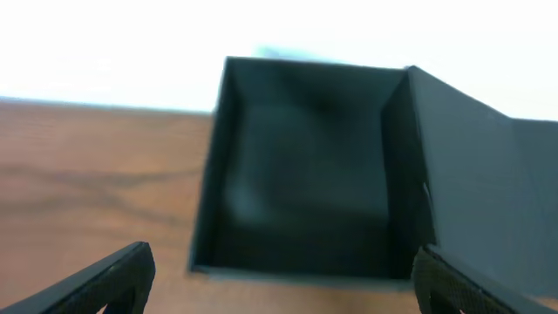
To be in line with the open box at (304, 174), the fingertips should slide 0.03 m to the right.
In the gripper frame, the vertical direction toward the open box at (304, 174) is down.
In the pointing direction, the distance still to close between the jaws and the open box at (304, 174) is 0.20 m.
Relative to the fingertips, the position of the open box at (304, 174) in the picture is higher.
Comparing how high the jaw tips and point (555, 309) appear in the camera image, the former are higher.
